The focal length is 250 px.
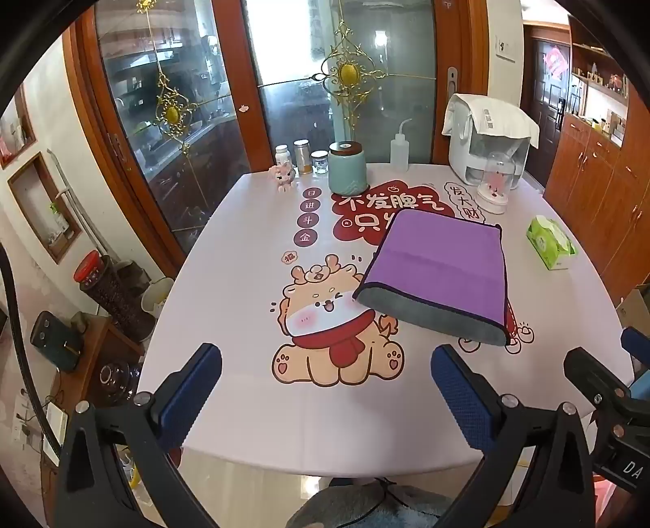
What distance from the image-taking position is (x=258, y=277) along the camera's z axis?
20.27 inches

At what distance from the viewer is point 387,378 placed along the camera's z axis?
34.9 cm

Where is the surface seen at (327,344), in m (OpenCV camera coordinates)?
(0.008, 0.114, 0.400)

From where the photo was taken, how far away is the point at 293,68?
602mm

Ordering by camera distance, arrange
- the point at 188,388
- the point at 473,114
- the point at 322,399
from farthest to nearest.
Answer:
the point at 473,114 > the point at 322,399 > the point at 188,388

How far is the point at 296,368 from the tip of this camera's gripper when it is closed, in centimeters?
27.4

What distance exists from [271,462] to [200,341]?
0.848 feet

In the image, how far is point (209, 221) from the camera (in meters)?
0.69

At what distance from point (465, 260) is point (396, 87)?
0.62 m

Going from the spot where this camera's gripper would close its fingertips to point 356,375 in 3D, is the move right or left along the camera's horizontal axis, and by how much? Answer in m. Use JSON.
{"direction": "right", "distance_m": 0.052}

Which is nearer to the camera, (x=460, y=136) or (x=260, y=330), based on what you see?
(x=260, y=330)

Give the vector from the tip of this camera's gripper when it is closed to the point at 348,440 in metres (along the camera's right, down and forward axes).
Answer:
(0.036, 0.196, 0.164)

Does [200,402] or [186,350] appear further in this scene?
[186,350]

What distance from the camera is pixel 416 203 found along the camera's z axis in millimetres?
634

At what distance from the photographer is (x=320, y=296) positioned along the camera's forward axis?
0.47m

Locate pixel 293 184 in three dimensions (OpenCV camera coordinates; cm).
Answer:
(-9.4, -28.8, 75.7)

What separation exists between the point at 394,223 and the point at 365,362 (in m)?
0.35

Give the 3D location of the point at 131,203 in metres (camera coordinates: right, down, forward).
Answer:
(-0.975, -0.365, 0.958)

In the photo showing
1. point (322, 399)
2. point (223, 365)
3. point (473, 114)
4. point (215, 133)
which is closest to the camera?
point (322, 399)

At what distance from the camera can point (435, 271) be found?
468 mm

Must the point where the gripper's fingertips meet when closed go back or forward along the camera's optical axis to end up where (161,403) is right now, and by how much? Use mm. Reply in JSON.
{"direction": "back", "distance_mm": 67}

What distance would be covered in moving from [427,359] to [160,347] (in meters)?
0.51

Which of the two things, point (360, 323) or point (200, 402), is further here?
point (360, 323)

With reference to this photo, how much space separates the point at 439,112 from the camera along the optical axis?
0.66 meters

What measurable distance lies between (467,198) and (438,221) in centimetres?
18.6

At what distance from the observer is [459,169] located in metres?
0.68

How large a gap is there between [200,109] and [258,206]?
1.686ft
